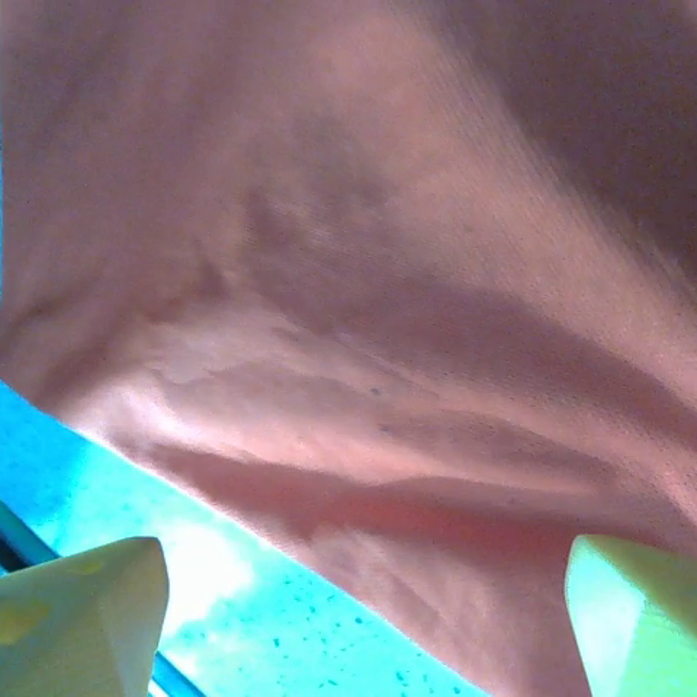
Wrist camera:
the cloth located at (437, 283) in-plane end effector correction (mm; use signs: + is left and up):
[-21, +19]
sensor-to-cloth distance (mm):
160
